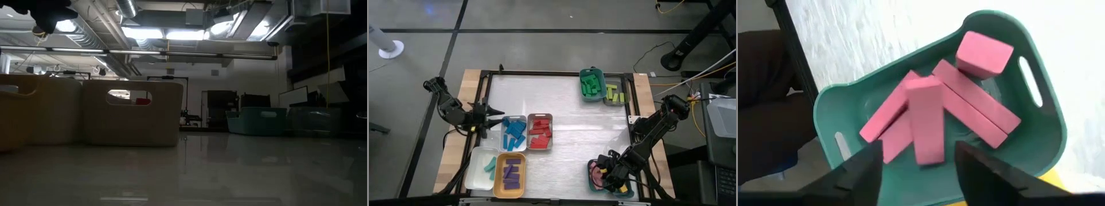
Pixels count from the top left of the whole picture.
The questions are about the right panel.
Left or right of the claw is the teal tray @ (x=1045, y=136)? Right!
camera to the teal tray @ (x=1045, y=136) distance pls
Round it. It's roughly 12 cm from the lens.
